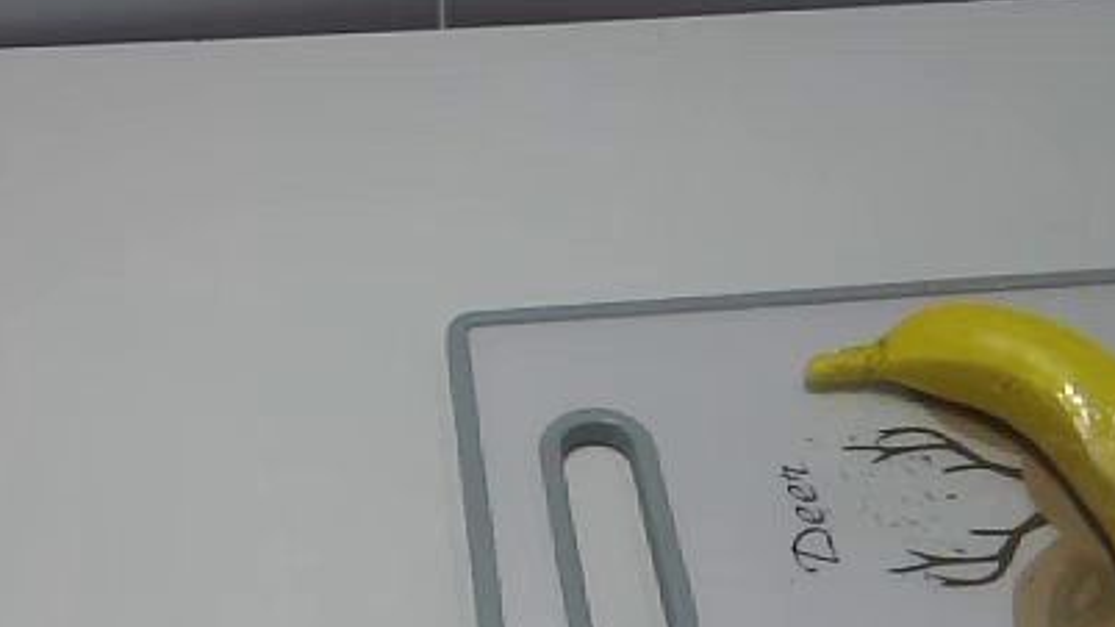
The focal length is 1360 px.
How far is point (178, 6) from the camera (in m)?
0.681
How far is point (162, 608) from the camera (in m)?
0.434
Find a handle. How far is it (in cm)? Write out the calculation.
Position in the image: (575, 431)
Opposite edges: (555, 555), (674, 528)
Size in the image = sqrt((674 - 555)^2 + (555 - 528)^2) = 122 px
Actual size: about 4.0 cm
Depth = focal length * actual size / size in the image = 1360 * 4.0 / 122 = 44.6 cm
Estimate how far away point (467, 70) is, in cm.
64.4
